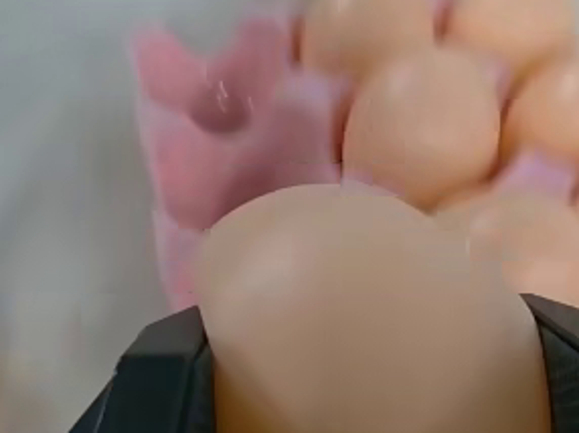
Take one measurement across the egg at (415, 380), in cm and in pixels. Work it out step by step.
True size: about 3.4 cm
Endpoints: (217, 408), (540, 363)
Size in the image = sqrt((540 - 217)^2 + (408 - 363)^2) = 326 px
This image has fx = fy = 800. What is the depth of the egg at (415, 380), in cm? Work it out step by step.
Distance = focal length * true size / size in the image = 800 * 3.4 / 326 = 8.3 cm
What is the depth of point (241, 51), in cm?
21.4
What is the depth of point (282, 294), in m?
0.081
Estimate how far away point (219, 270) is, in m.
0.086
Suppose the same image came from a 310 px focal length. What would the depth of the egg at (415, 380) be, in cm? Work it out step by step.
Distance = focal length * true size / size in the image = 310 * 3.4 / 326 = 3.2 cm
